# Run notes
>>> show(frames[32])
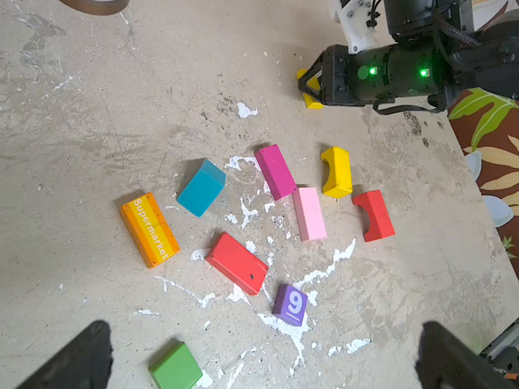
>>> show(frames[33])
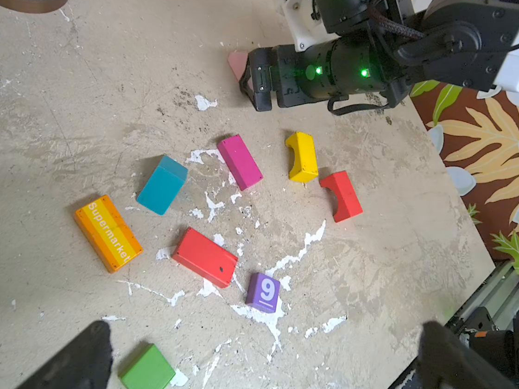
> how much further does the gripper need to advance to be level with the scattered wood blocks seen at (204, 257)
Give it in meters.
Around 0.171 m to go.
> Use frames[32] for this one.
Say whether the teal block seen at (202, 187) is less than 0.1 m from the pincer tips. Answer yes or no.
no
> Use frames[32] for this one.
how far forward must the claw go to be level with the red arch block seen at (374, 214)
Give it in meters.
The red arch block seen at (374, 214) is 0.282 m ahead.
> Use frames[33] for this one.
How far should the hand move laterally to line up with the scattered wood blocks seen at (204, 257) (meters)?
Around 0.055 m left.
